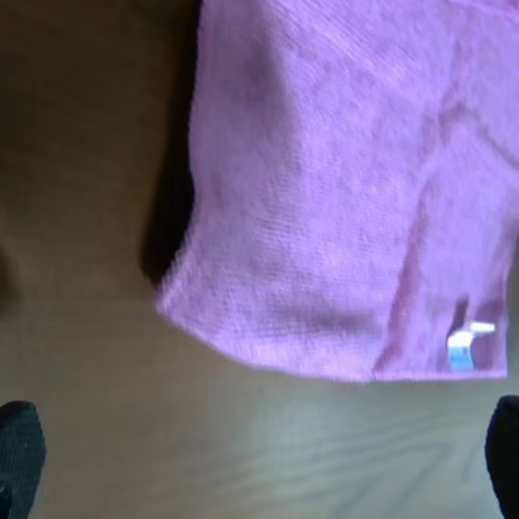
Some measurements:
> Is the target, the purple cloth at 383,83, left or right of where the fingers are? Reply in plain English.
To grasp the purple cloth at 383,83, the jaws have to slide right.
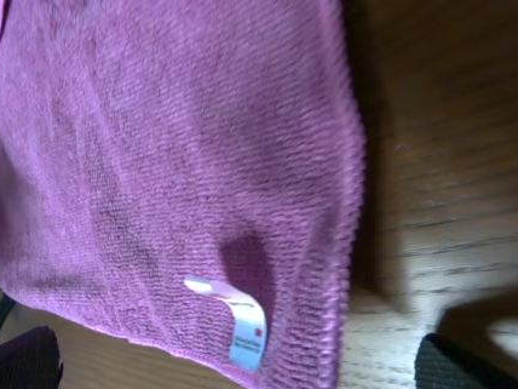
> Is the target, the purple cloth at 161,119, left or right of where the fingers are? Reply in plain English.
To grasp the purple cloth at 161,119, the jaws have to slide left.
